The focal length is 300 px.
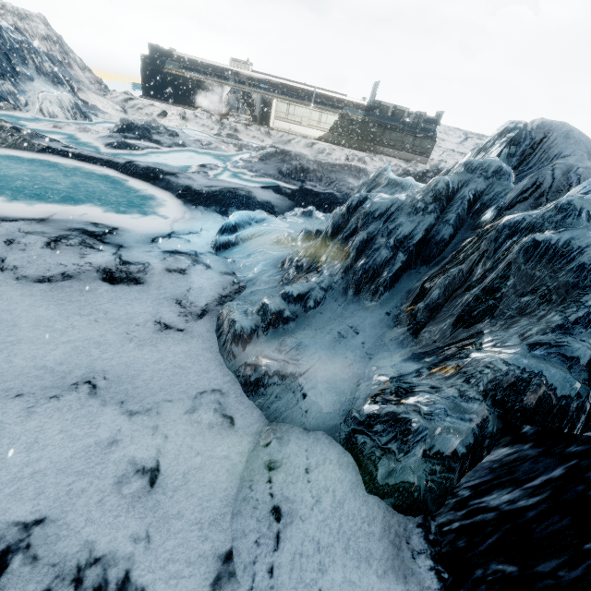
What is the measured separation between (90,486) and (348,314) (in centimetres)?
436

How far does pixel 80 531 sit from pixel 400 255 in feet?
18.9

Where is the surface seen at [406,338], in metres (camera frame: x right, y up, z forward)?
(1.73, -0.67, 4.58)

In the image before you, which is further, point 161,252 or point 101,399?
point 161,252

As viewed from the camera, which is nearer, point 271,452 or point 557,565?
point 557,565

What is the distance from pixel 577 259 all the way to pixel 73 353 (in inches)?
294

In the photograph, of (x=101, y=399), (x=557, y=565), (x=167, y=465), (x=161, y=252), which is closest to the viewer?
(x=557, y=565)

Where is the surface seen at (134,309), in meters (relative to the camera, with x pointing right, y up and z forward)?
(-3.49, -0.31, 6.39)

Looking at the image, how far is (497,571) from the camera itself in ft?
8.66

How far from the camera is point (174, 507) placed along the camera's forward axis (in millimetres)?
3658

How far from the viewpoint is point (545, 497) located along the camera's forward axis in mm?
2465

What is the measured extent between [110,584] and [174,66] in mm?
40380

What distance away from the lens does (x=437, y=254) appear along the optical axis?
17.0 feet

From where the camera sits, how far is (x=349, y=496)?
3.70 meters

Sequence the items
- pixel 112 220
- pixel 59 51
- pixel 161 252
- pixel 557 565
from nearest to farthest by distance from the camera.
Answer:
pixel 557 565 < pixel 161 252 < pixel 112 220 < pixel 59 51

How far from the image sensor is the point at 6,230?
770cm

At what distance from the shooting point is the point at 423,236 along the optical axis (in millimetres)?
5273

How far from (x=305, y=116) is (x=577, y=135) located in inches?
1244

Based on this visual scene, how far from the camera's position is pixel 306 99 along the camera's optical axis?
39062mm

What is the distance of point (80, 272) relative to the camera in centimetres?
688

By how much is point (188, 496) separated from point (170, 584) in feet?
2.74

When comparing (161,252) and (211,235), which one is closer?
(161,252)

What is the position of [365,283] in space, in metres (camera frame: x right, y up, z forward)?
(1.28, 0.21, 5.43)
